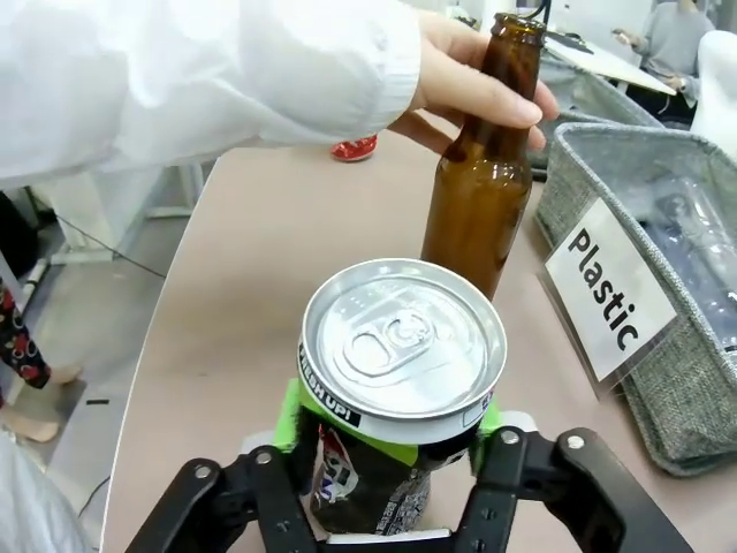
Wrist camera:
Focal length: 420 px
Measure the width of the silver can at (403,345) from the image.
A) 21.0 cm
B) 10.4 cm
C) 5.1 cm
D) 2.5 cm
C)
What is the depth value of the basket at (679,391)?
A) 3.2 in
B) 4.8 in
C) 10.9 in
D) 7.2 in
D)
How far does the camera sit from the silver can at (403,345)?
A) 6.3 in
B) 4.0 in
B)
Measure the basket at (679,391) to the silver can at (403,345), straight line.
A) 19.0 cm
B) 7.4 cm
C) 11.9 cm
A)
